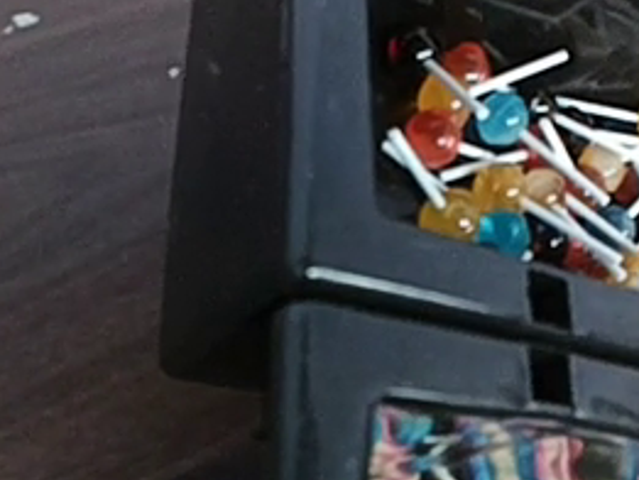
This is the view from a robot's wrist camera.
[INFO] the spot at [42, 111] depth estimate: 10 in.
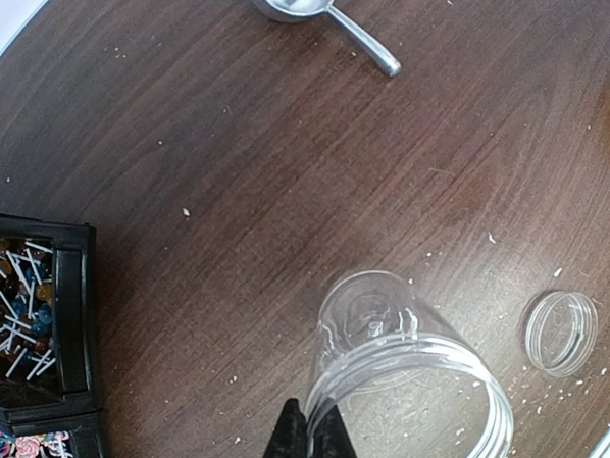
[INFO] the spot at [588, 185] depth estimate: 9 in.
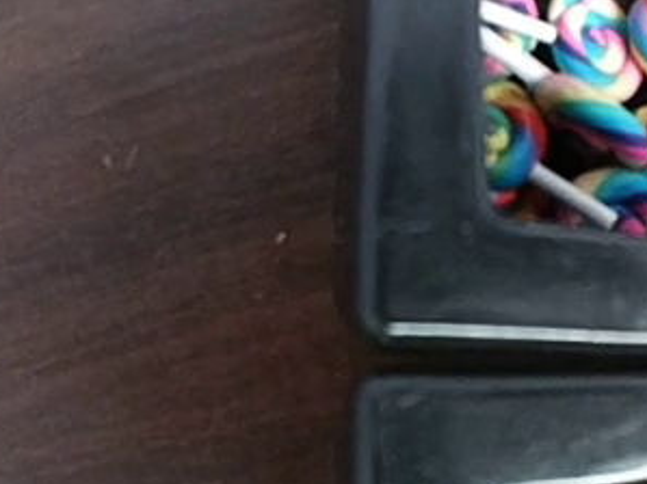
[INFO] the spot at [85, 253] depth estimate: 6 in.
